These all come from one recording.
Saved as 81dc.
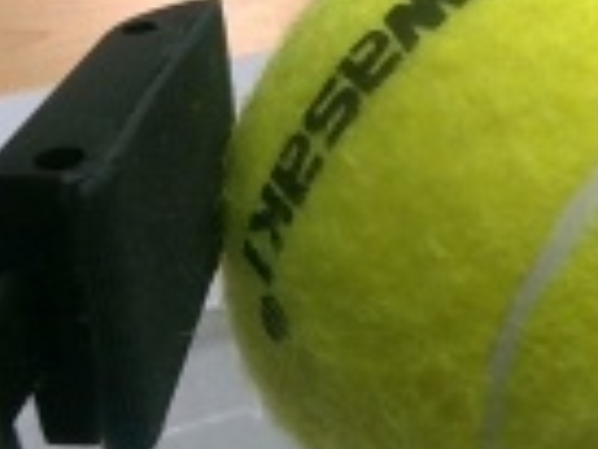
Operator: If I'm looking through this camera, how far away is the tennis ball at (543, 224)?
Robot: 0.064 meters
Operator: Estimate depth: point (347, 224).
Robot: 0.070 meters
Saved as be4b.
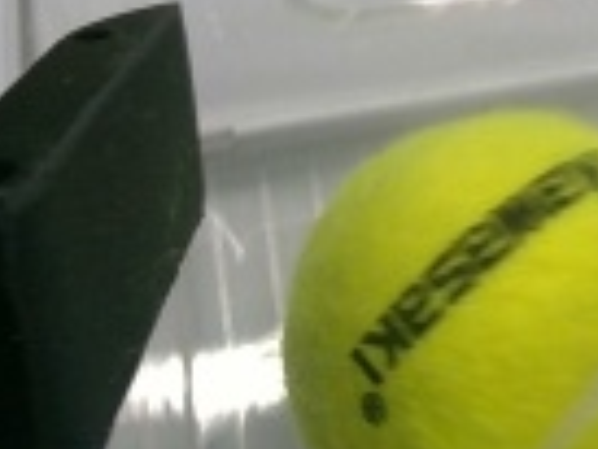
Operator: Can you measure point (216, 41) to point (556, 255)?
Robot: 0.084 meters
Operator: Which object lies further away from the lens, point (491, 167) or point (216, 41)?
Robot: Point (216, 41)
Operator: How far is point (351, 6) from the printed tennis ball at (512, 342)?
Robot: 0.096 meters
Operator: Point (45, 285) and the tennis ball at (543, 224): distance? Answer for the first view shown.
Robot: 0.039 meters
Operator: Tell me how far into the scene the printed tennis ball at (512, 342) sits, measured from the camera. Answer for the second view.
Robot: 0.123 meters
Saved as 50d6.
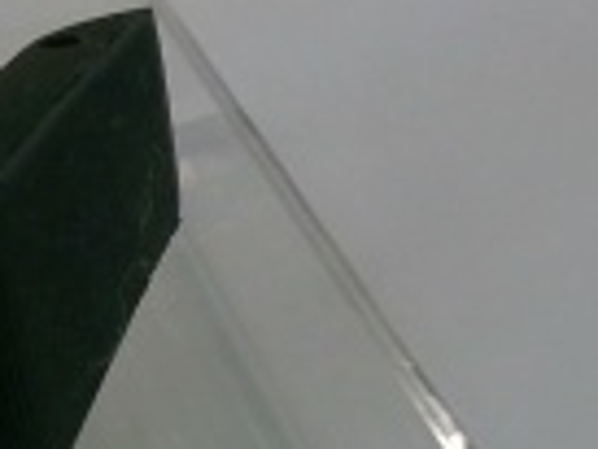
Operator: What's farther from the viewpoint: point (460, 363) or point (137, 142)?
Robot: Point (460, 363)
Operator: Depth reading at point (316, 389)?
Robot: 0.246 meters
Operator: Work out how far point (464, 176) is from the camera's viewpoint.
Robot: 0.291 meters
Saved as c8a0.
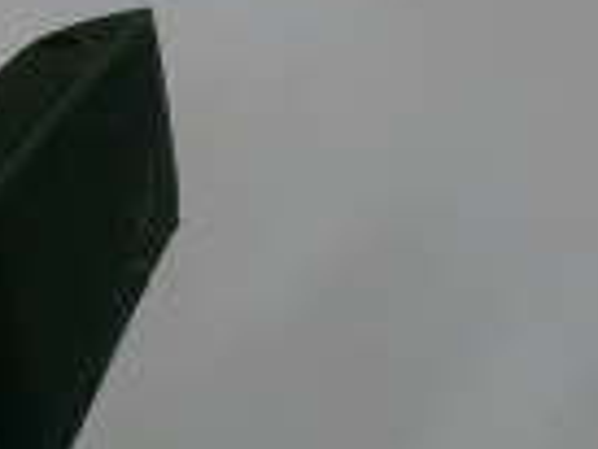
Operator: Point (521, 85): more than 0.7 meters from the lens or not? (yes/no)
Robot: No
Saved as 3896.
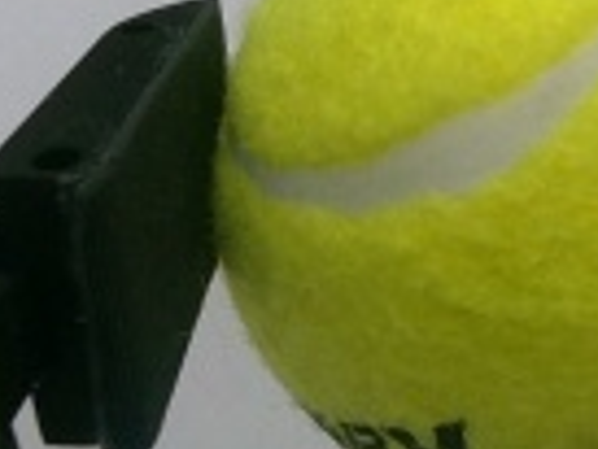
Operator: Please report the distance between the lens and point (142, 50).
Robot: 0.094 meters
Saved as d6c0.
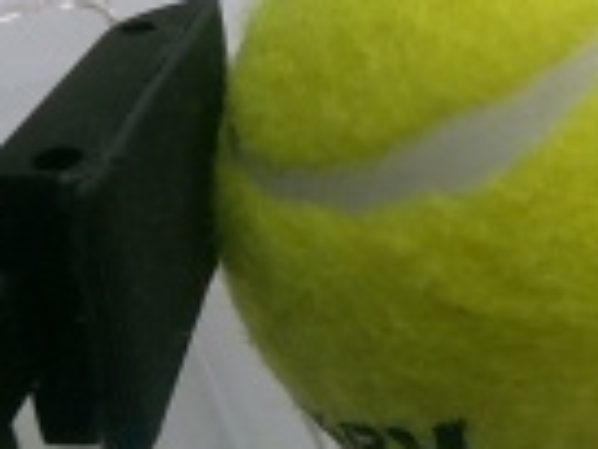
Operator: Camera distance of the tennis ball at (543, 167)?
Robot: 0.062 meters
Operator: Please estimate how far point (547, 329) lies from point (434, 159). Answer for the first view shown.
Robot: 0.014 meters
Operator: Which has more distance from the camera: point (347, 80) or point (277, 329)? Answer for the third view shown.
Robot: Point (347, 80)
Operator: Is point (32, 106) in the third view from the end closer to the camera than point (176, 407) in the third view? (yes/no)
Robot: Yes
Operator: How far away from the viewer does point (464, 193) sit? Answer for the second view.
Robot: 0.132 meters
